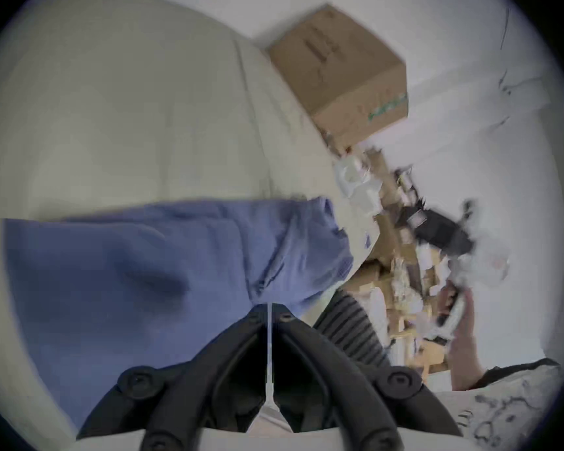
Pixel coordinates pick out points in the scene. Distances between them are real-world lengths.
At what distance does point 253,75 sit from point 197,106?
1.138ft

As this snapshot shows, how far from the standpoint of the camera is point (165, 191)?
0.490 feet

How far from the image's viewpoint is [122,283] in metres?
0.096

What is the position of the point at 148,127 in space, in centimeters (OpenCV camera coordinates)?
(-14.1, -10.7, 14.7)

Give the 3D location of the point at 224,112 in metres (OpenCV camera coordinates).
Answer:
(-0.091, -0.187, 0.260)

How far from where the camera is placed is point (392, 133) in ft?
6.611

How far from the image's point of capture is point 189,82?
216 millimetres

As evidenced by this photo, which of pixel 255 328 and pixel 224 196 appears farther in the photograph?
pixel 224 196

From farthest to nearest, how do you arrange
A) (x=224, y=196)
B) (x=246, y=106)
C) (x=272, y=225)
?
(x=246, y=106), (x=272, y=225), (x=224, y=196)

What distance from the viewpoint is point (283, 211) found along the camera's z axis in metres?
0.273

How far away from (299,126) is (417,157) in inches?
109.21

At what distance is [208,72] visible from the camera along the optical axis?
265mm

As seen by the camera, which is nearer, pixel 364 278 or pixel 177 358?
pixel 177 358

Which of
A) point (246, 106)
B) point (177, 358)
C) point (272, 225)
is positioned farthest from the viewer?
point (246, 106)

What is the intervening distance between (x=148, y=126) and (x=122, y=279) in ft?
0.518

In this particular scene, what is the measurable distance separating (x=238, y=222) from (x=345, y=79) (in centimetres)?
77.5

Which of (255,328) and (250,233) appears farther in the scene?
(250,233)

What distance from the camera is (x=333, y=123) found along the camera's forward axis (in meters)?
0.788

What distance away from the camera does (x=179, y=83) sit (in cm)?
19.9

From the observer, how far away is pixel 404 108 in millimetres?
748

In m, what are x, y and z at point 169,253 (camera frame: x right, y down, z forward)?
(-0.092, 0.022, 0.133)

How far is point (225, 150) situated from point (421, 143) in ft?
10.431

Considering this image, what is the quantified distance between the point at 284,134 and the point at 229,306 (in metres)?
0.384
